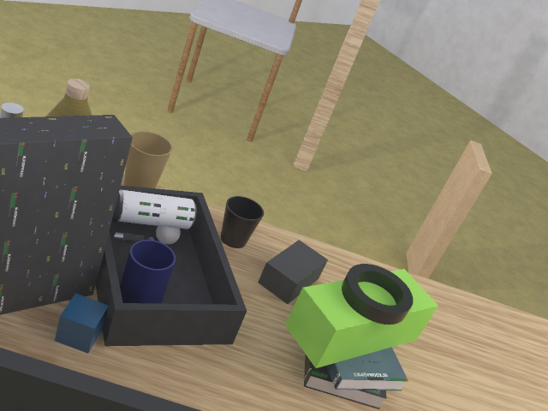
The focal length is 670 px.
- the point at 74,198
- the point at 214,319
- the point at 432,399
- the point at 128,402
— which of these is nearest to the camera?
the point at 128,402

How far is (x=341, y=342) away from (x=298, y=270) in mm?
222

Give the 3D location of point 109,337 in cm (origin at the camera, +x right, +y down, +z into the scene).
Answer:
(-23.6, 19.0, 95.3)

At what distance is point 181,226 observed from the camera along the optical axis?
1148 millimetres

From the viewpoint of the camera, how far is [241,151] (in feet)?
9.577

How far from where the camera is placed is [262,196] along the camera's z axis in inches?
105.22

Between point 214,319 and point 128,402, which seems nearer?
point 128,402

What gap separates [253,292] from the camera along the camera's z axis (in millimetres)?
1167

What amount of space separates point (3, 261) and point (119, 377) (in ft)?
0.730

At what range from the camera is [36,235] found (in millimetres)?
891

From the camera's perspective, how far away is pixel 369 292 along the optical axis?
1.048 meters

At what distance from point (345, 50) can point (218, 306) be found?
1.857 meters

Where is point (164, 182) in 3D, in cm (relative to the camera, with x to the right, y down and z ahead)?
(-41.4, -8.6, 252.1)

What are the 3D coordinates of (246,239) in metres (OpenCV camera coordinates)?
(-0.052, 0.063, 1.244)

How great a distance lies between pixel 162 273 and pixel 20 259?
0.204 meters

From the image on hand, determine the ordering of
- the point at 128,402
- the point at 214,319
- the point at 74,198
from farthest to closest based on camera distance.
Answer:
the point at 214,319, the point at 74,198, the point at 128,402

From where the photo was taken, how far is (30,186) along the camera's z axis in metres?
0.834

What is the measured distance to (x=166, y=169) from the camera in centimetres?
259.7

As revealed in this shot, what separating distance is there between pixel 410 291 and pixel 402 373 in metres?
0.130

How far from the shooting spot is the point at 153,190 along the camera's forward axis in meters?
1.183

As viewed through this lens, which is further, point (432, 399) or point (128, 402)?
point (432, 399)

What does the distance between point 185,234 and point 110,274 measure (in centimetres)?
27.1
